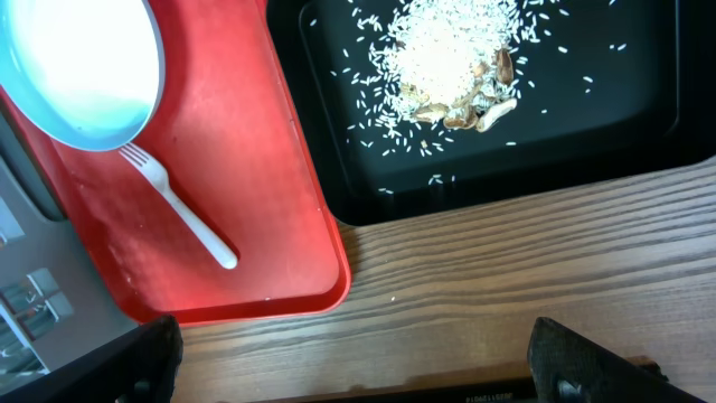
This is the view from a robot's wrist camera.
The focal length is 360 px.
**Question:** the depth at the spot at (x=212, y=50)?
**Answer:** I'd estimate 30.7 centimeters.

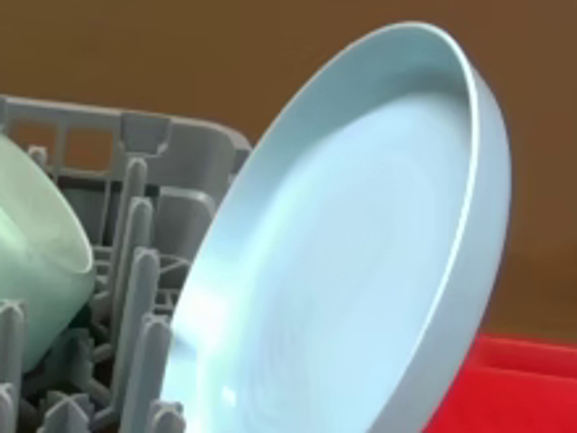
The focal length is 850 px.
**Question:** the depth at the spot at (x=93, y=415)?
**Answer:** I'd estimate 35.5 centimeters.

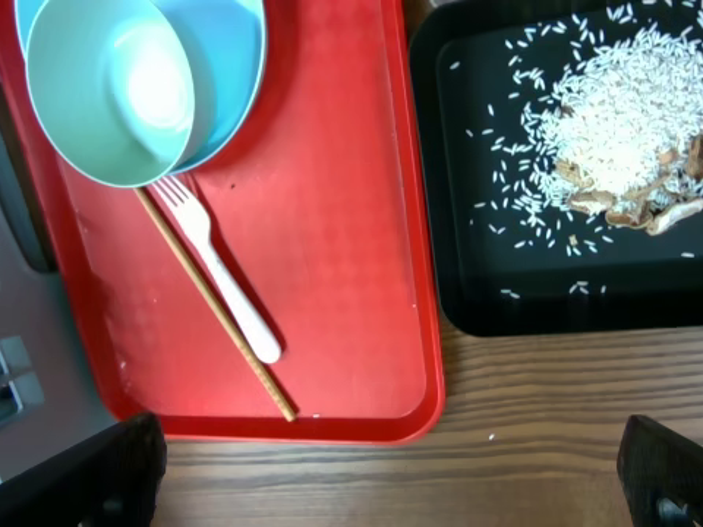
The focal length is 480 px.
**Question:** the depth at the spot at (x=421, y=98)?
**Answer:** I'd estimate 27.0 centimeters.

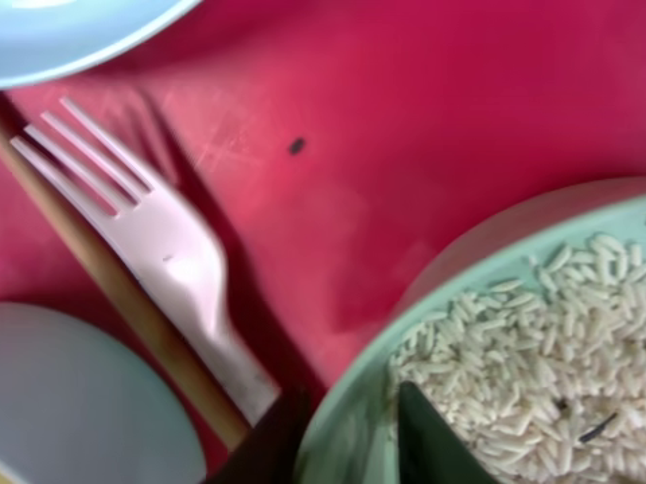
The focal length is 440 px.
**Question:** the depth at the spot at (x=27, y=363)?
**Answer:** I'd estimate 9.8 centimeters.

